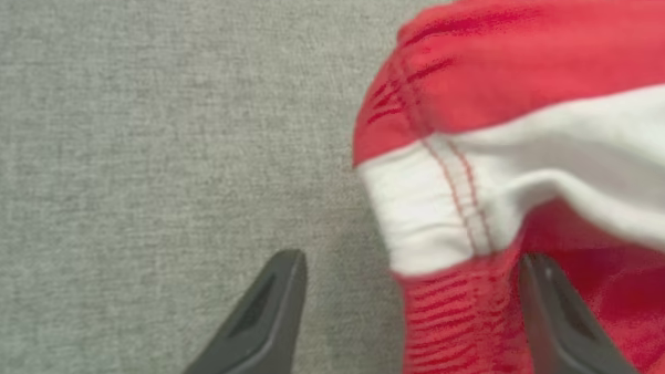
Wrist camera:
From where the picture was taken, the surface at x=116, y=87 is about 0.15 m away.
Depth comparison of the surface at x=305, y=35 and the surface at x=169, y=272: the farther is the surface at x=305, y=35.
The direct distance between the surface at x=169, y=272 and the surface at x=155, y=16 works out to 0.09 m.
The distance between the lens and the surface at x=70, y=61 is 0.16 m.
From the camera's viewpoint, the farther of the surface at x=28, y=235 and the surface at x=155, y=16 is the surface at x=155, y=16.
